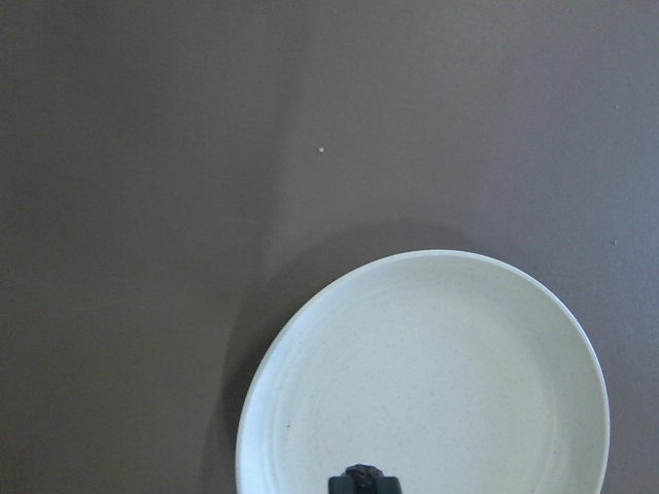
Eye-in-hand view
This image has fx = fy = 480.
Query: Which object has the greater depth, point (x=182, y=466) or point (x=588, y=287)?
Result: Point (x=588, y=287) sits farther back.
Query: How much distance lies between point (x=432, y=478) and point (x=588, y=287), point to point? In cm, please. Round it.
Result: Roughly 14 cm in a straight line.
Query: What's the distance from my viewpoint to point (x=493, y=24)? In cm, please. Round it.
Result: Depth: 26 cm.
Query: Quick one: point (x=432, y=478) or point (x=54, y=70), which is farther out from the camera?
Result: I think point (x=432, y=478).
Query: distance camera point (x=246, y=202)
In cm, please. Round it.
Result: About 24 cm.
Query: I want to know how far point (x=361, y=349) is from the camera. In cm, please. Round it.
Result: Looks like 25 cm.
